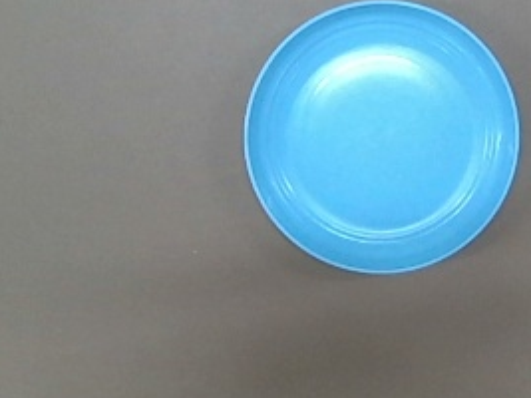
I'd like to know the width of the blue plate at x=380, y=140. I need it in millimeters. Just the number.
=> 197
